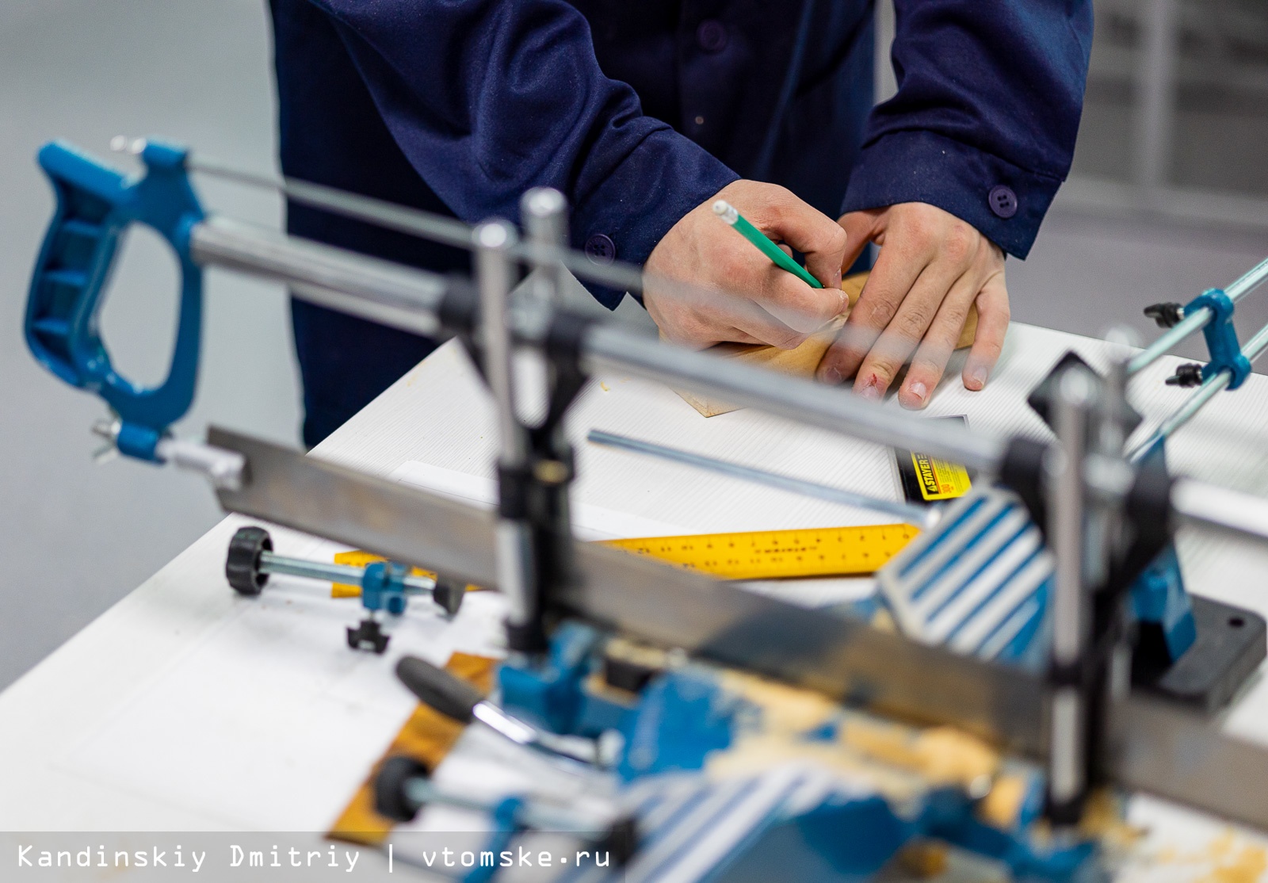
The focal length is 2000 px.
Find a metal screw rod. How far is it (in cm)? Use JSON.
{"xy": [334, 572], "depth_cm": 98.0}
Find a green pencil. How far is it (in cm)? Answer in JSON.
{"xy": [762, 242], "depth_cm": 105.1}
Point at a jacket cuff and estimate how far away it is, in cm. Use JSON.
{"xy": [952, 187], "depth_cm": 116.5}
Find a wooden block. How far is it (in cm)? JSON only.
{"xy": [802, 352], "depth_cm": 112.7}
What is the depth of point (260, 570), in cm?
99.3
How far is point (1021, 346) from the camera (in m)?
1.190
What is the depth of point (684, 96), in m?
1.222
